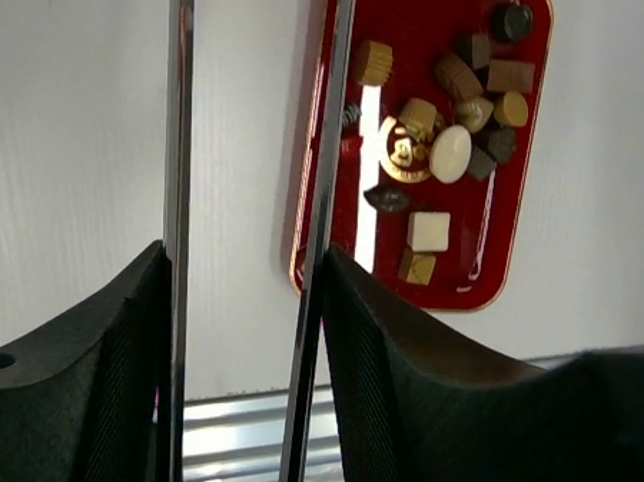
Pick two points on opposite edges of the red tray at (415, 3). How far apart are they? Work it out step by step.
Physical size ≈ 12.4 cm
Opposite edges: (361, 123), (528, 149)
Size in pixels = √((528 − 361)² + (149 − 123)²) = 169 px
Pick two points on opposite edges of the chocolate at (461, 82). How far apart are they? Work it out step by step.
Physical size ≈ 3.5 cm
Opposite edges: (438, 60), (475, 96)
Size in pixels = √((475 − 438)² + (96 − 60)²) = 52 px
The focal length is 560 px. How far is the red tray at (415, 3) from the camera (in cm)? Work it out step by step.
Depth = focal length × physical size / size in pixels = 560 × 12.4 / 169 = 41.1 cm
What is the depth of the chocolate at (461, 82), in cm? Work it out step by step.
Depth = focal length × physical size / size in pixels = 560 × 3.5 / 52 = 37.7 cm
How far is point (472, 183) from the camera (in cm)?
41.3
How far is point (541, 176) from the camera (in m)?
0.427
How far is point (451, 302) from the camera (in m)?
0.414
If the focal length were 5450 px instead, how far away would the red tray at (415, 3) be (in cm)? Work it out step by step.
Depth = focal length × physical size / size in pixels = 5450 × 12.4 / 169 = 399.9 cm
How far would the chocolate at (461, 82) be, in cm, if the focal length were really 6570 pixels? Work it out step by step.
Depth = focal length × physical size / size in pixels = 6570 × 3.5 / 52 = 442.2 cm
